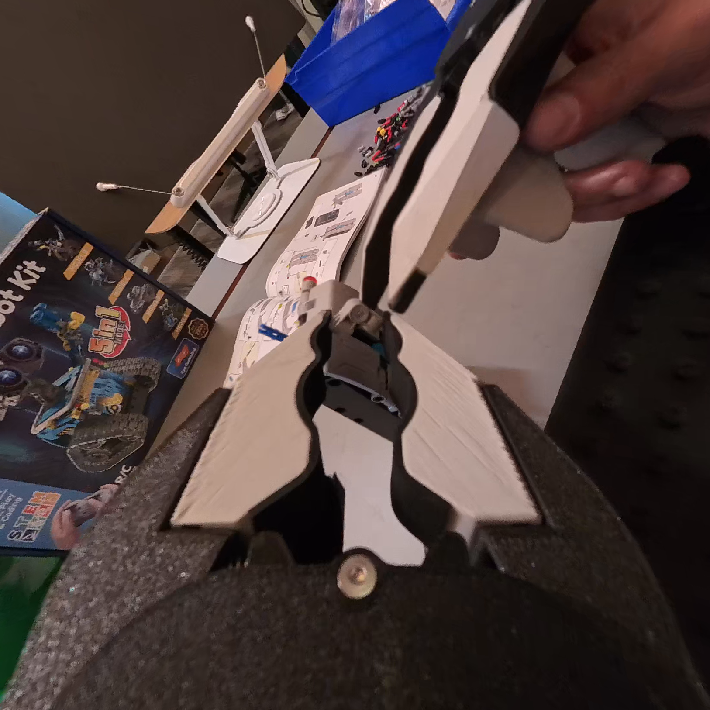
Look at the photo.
Query: How far is the spot at (269, 654) from where the picture was taken?
A: 0.031 m
B: 0.045 m
Result: B
Query: Where along the depth axis is the spot at (223, 653), counting from the camera?
A: 0.045 m
B: 0.070 m
Result: A
Query: Compute the depth of the spot at (310, 480) in camera coordinates.
A: 0.071 m
B: 0.154 m
Result: A
Query: Does the spot at (226, 170) lie farther from the camera than the spot at (216, 697)?
A: Yes
B: No
Result: A
Query: depth of the spot at (141, 265)
A: 4.832 m
B: 3.439 m
Result: B
Query: need distance the spot at (223, 653) to the spot at (141, 265)
A: 12.278 m
B: 8.493 m
C: 4.063 m
D: 5.874 m
Result: C
Query: What's the camera's distance to the spot at (201, 48)?
A: 0.463 m
B: 0.779 m
Result: A
